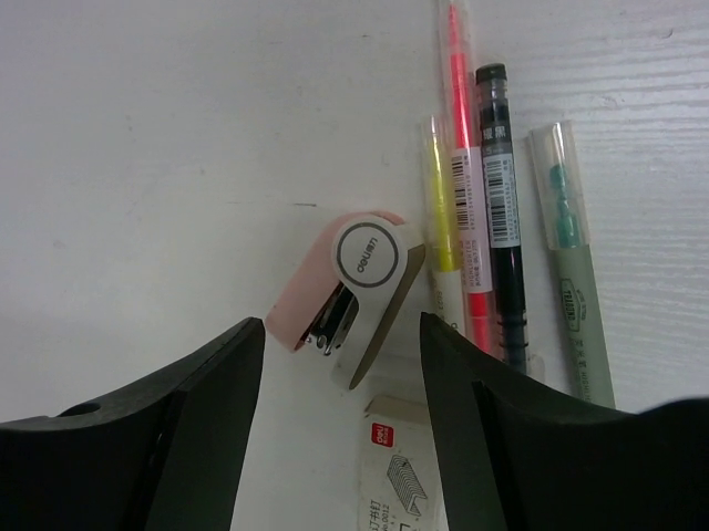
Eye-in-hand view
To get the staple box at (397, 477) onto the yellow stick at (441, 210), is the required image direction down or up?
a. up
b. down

a

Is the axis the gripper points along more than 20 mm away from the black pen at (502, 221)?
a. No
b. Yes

b

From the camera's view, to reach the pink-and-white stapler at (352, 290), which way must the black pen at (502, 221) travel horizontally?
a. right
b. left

b

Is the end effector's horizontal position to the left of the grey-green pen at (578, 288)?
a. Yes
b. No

a

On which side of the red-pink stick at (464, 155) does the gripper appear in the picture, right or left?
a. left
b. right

a

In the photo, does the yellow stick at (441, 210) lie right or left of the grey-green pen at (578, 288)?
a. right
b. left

b

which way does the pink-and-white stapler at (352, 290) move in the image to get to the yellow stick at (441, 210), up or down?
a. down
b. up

b

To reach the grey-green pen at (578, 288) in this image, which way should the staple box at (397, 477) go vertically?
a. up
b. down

a

